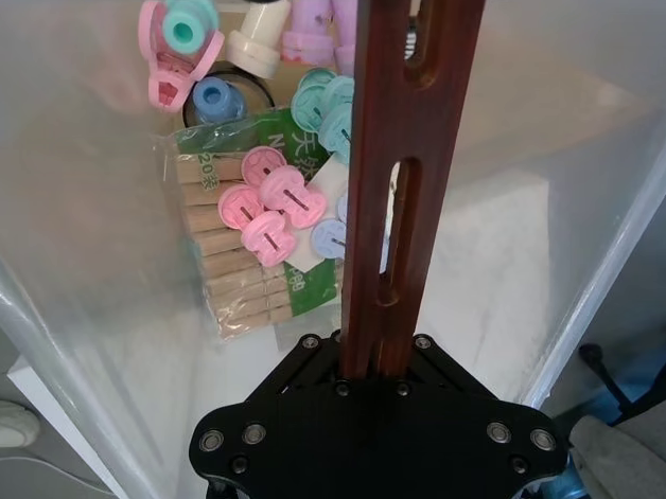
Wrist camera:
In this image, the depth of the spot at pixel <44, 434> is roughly 1.0 meters.
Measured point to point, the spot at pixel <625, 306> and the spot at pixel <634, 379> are 0.4 meters apart.
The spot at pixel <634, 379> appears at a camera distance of 1.5 meters.
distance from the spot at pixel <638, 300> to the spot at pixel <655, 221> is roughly 0.3 meters
